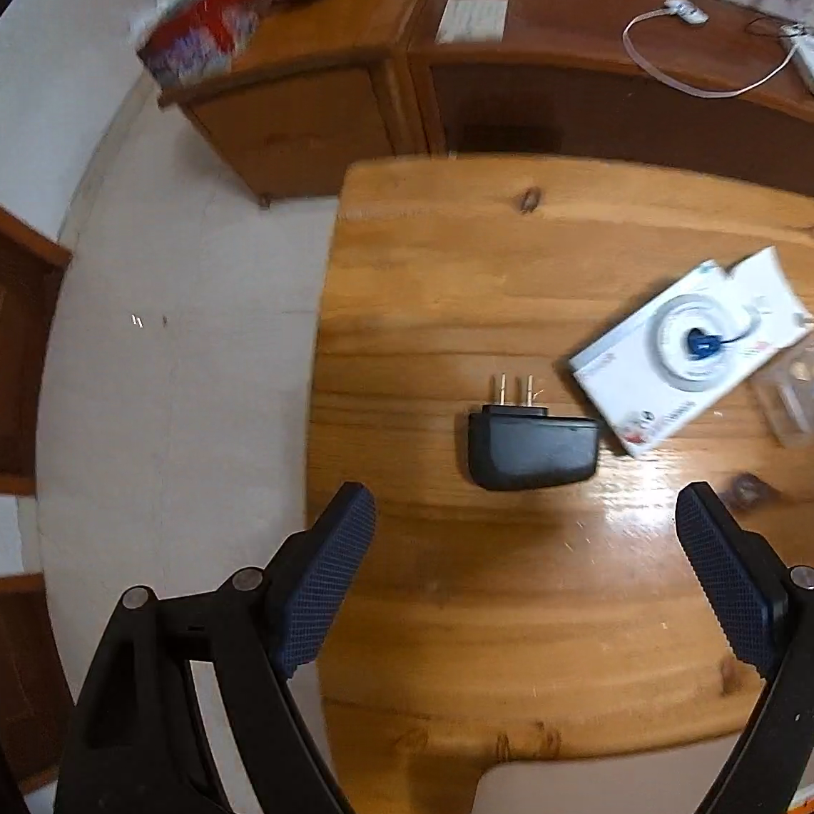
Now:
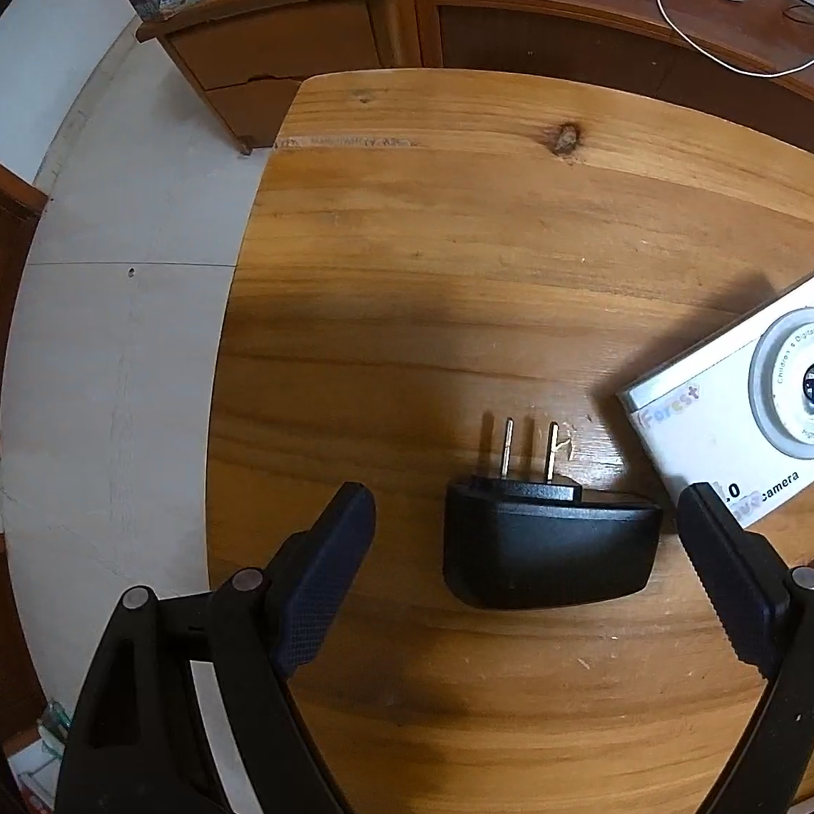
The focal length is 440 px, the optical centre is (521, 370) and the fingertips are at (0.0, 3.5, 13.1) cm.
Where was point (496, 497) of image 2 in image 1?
[493, 414]
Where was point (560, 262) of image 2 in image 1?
[532, 282]
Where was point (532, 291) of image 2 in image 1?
[515, 302]
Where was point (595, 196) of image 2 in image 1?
[552, 237]
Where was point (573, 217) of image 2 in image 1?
[538, 252]
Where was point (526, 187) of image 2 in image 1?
[506, 236]
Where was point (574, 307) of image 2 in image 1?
[542, 309]
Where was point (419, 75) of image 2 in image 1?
[429, 163]
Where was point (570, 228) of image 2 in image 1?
[537, 260]
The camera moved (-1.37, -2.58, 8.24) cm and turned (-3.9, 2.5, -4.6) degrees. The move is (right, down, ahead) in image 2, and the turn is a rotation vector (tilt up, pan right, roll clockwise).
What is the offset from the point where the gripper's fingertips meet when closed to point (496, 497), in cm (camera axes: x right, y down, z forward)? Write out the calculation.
In image 1: (493, 414)
Lens distortion: small
Corrected for the turn = (493, 414) rotated by (3.9, -2.5, 4.6) degrees = (472, 381)
Shift in y = 381 - 497 = -116 px
Pixels from centre = 381 - 370 = 11 px
Depth = (focal length * move down - pixels from centre * move ahead) / shift = (440 * (-2.58) - 11 * 8.24) / (-116) = (-1135.2 - 90.64) / (-116) = -1225.84 / (-116) = 10.6 cm
Right of the camera = (x - centre x) * depth / focal length = (496 - 521) * 10.6 / 440 = -0.6 cm
Down from the camera = (y - centre y) * depth / focal length = (497 - 370) * 10.6 / 440 = 3.1 cm
From the fingertips = (right, down, depth) - fingertips = (-0.6, 3.1, 10.6) - (0.0, 3.5, 13.1) = (-0.6, -0.4, -2.5) cm
Between the fingers? yes
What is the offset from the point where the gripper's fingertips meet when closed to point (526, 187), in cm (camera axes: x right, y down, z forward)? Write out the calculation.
In image 1: (506, 236)
Lens distortion: small
Corrected for the turn = (506, 236) rotated by (3.9, -2.5, 4.6) degrees = (498, 201)
Shift in x = 498 - 526 = -28 px
Pixels from centre = 498 - 521 = -23 px
Depth = (focal length * move right - pixels from centre * move ahead) / shift = (440 * (-1.37) - (-23) * 8.24) / (-28) = (-602.8 - (-189.52)) / (-28) = -413.28 / (-28) = 14.8 cm
Right of the camera: about 0.2 cm
Down from the camera: about -6.6 cm
From the fingertips = (right, down, depth) - fingertips = (0.2, -6.6, 14.8) - (0.0, 3.5, 13.1) = (0.2, -10.1, 1.7) cm
Between the fingers? no
